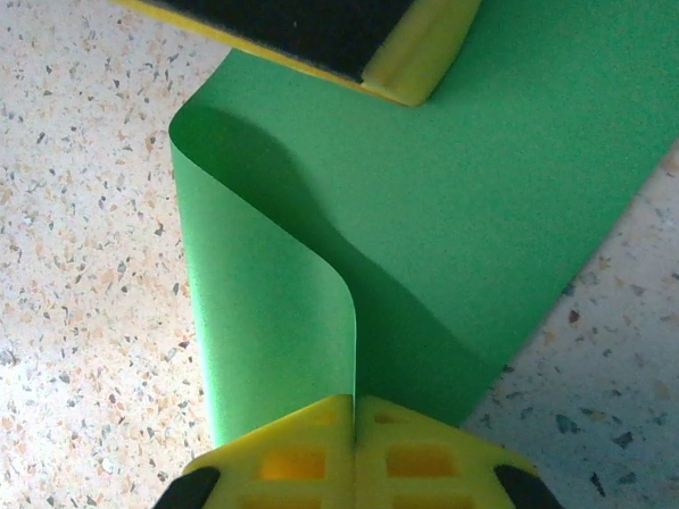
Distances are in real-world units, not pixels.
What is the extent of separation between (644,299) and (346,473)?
0.06 meters

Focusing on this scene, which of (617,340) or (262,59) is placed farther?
(262,59)

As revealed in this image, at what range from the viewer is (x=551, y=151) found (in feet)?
0.28

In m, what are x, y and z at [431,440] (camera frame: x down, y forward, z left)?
(0.030, 0.071, -0.015)

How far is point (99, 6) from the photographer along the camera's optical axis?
13.5 centimetres

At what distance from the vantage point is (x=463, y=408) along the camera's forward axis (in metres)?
0.09

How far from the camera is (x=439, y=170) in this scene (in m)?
0.09

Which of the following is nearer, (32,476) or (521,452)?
(521,452)

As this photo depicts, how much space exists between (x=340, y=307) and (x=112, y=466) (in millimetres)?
89

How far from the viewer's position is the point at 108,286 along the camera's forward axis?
0.434ft

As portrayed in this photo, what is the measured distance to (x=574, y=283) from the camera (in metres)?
0.09

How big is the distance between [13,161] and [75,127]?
3.1 centimetres

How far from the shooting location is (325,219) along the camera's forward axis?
4.05 inches

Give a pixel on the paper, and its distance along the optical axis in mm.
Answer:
(495,181), 89 mm

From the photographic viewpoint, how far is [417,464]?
0.07 metres

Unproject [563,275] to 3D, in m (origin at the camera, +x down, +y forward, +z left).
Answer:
(0.004, 0.085, -0.044)
